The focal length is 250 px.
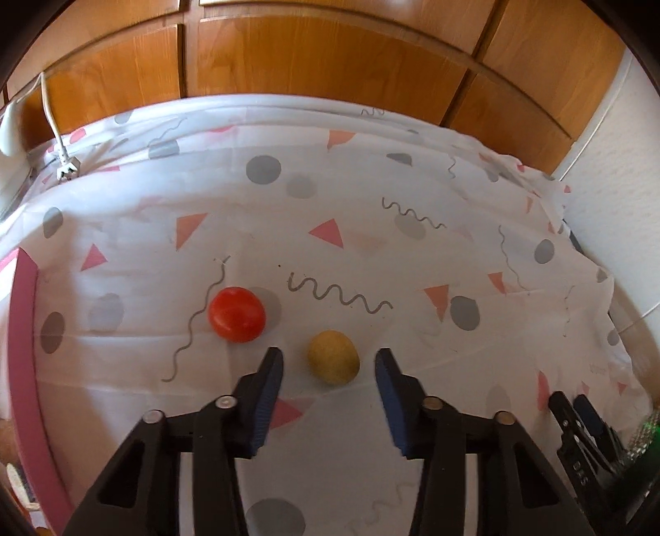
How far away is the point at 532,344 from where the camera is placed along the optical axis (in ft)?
0.56

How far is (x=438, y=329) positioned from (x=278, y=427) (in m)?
0.12

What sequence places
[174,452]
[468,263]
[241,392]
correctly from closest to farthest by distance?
[174,452] < [241,392] < [468,263]

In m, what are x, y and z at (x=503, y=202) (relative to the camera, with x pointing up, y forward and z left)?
(0.109, 0.256, -0.225)

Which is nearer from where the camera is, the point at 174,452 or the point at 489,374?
the point at 174,452

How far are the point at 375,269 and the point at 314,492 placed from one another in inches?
5.72

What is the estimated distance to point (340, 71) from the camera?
23.6 cm

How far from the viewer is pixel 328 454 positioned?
0.357 feet

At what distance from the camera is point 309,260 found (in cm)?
16.8

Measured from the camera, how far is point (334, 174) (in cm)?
21.3

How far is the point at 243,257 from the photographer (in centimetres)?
15.8

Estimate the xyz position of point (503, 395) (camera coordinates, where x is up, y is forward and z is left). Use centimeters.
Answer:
(-8.1, 14.3, -13.2)

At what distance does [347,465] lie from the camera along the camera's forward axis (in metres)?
0.11

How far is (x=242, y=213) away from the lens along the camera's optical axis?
0.17 meters

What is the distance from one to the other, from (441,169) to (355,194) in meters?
0.12

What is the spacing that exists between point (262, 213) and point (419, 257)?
0.13m

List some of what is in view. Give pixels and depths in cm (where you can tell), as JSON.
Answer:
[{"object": "plug", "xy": [62, 158]}, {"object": "patterned tablecloth", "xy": [371, 214], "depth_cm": 20.4}, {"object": "red tomato", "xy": [237, 314], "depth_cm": 11.9}, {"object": "pink-rimmed tray", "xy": [25, 351]}, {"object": "small yellow fruit", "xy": [333, 357], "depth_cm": 12.0}]

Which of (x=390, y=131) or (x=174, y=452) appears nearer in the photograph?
(x=174, y=452)
